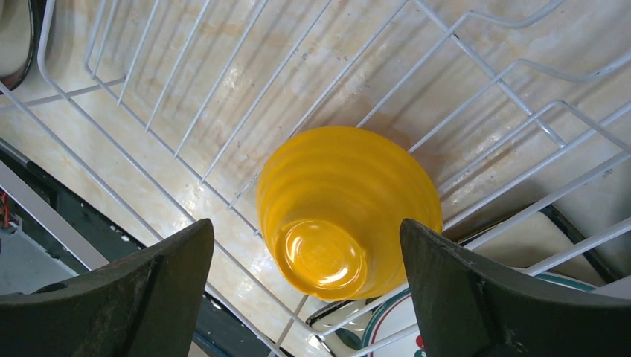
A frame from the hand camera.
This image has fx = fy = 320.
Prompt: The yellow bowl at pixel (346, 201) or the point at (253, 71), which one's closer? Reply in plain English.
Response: From the camera's viewpoint, the closer of the point at (253, 71) and the yellow bowl at pixel (346, 201) is the yellow bowl at pixel (346, 201).

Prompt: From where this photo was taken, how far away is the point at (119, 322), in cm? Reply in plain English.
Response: Judging by eye, the point at (119, 322) is 7 cm from the camera.

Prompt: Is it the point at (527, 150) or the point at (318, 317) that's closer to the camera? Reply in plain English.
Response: For the point at (527, 150) versus the point at (318, 317), closer to the camera is the point at (527, 150).

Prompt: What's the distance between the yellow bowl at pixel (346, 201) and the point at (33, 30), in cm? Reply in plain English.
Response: The real-world distance between the yellow bowl at pixel (346, 201) and the point at (33, 30) is approximately 30 cm.

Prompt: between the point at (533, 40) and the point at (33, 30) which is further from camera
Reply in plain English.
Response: For the point at (533, 40) versus the point at (33, 30), the deeper object is the point at (33, 30).

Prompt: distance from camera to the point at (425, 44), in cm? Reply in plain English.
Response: The point at (425, 44) is at a depth of 19 cm.

